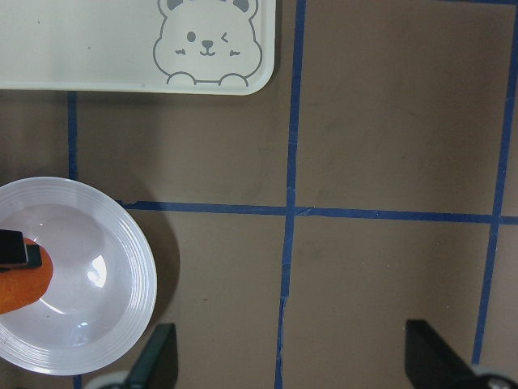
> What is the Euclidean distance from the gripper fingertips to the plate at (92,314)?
Something like 35.4cm.
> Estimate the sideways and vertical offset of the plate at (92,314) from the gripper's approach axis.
You'd move 20.8cm left and 11.1cm down.
